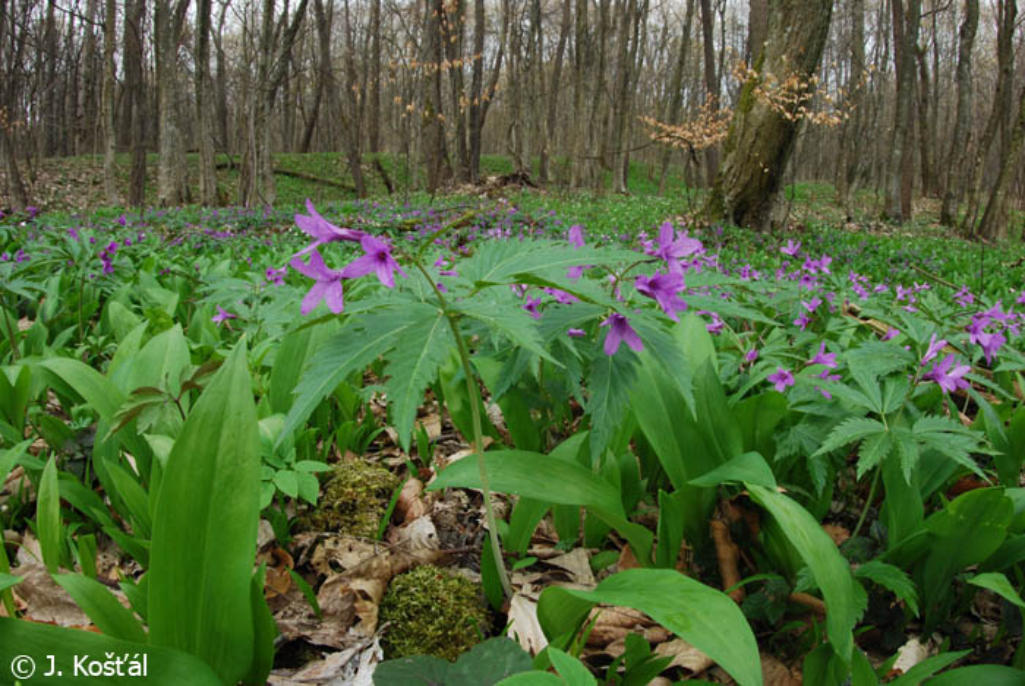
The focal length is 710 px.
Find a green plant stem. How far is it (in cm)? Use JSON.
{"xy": [478, 429], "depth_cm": 36.7}
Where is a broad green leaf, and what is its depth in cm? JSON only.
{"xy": [817, 563], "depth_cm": 33.7}
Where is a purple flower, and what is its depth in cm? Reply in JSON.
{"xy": [322, 230], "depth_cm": 30.8}
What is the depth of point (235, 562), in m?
0.32
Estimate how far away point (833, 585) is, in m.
0.34
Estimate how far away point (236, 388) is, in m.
0.34
